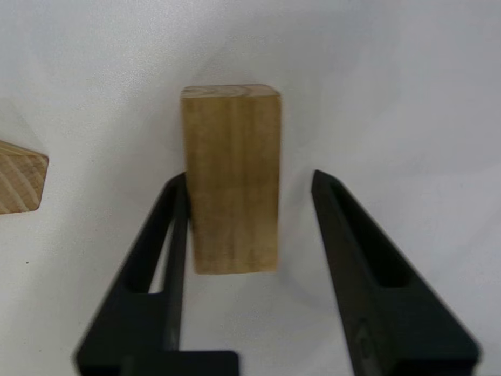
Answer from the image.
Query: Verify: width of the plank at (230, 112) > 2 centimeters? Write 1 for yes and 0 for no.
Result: 1
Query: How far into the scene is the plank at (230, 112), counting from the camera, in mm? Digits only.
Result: 111
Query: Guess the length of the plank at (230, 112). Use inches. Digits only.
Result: 2.7
